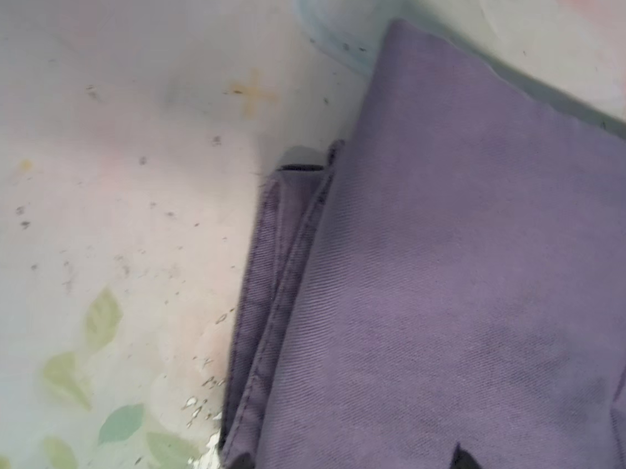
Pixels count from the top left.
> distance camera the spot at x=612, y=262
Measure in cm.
18.6 centimetres
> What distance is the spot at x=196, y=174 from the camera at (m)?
0.200 metres
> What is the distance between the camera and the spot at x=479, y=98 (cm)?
16.8 centimetres
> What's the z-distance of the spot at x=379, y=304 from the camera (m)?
0.169 metres
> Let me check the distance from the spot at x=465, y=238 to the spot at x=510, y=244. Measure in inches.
1.0 inches
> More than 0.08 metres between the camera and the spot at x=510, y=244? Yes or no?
yes
